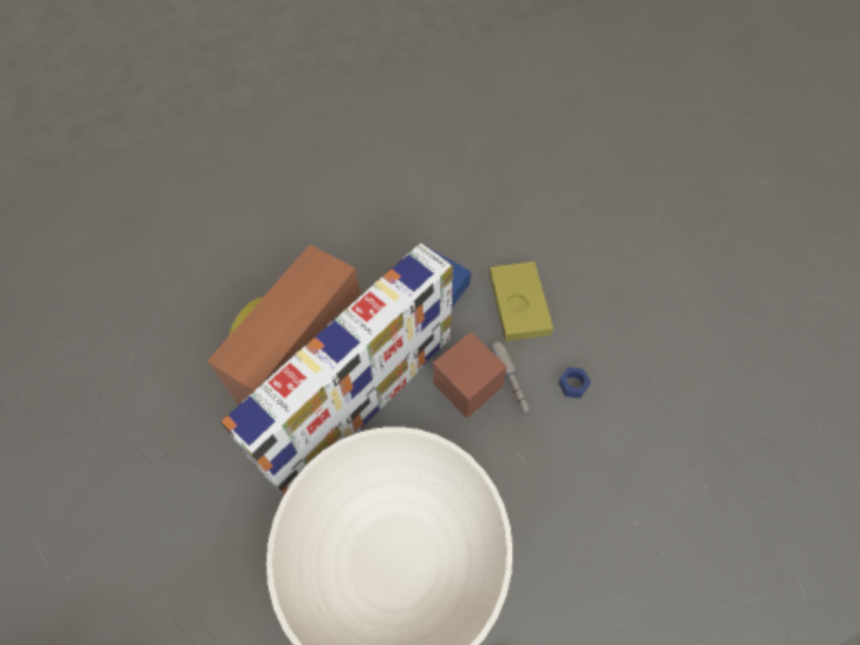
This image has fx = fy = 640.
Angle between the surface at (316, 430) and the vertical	0°
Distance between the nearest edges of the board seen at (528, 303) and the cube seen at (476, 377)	1.1 inches
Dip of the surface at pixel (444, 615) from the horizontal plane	43°
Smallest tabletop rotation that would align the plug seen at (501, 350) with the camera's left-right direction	71°
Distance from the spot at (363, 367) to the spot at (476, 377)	3.4 inches
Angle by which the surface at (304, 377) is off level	0°
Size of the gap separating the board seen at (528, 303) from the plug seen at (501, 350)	0.2 inches
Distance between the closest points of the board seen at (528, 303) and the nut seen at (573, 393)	1.3 inches
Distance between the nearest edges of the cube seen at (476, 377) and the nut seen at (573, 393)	1.6 inches
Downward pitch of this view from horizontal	61°
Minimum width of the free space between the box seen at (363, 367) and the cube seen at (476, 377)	0.6 inches
